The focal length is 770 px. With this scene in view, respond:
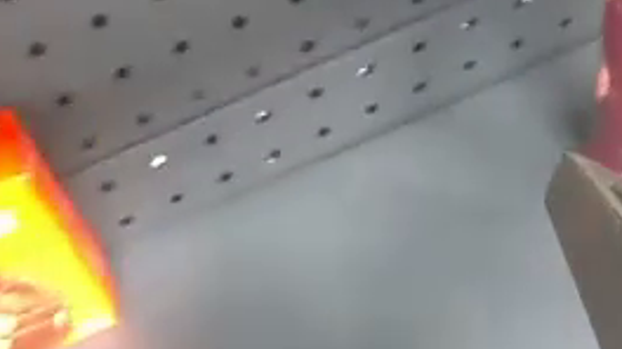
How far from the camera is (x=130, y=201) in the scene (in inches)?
13.07

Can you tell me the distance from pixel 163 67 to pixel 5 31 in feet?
0.208

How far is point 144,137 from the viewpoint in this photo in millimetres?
317

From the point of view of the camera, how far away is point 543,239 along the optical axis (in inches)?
12.45

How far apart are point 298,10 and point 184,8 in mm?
48

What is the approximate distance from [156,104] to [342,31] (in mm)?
83

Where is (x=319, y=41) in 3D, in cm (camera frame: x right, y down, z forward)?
(0.3, -5.4, 32.8)

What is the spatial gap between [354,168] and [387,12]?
0.069 meters

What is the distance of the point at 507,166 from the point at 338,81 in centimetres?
8.0

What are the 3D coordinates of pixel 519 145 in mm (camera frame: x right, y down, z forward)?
(89, -12, 358)

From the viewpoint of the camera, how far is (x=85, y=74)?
0.935ft

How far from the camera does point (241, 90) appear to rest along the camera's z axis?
32.5cm

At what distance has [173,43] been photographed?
0.966 feet

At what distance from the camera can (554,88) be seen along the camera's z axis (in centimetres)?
37.8

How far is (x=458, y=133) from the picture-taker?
368 millimetres

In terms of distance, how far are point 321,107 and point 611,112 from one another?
0.371ft

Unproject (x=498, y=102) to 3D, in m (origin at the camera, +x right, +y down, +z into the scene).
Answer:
(0.085, -0.032, 0.378)

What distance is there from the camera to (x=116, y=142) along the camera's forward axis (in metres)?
0.310
